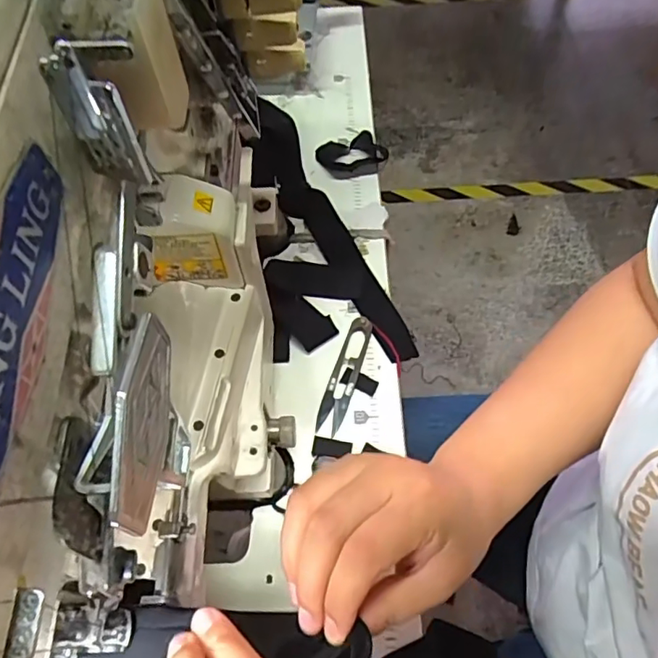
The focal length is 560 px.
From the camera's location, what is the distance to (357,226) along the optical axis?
0.544 m

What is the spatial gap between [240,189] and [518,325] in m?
1.246

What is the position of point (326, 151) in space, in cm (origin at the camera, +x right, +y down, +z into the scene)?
(-0.3, -19.2, 60.5)

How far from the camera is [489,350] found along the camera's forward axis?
1.406 meters

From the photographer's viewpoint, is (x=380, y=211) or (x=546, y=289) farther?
(x=546, y=289)

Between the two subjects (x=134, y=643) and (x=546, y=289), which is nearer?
(x=134, y=643)

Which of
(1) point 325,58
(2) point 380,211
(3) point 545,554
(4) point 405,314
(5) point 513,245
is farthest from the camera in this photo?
(5) point 513,245

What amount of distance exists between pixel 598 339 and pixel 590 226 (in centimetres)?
137.8

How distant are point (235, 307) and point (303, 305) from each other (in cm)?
14.7

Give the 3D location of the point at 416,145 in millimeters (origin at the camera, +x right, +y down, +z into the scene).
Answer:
(333, -701, 2143)

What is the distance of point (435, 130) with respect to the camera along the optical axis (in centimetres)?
220.2

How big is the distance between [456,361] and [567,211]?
0.652 meters

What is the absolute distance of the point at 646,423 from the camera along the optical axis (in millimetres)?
305

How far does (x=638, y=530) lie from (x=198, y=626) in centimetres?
22.8

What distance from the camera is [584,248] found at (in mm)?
1565

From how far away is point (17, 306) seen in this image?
138mm

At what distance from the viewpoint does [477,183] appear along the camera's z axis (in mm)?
1910

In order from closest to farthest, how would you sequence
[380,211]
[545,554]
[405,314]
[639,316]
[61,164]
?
[61,164]
[639,316]
[545,554]
[380,211]
[405,314]

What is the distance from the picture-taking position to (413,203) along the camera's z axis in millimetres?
1858

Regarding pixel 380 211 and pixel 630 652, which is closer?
pixel 630 652

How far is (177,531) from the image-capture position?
281 mm

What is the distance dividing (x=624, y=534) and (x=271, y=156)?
0.431 m

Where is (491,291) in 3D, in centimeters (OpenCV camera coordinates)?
(44.4, -10.2, 153.3)
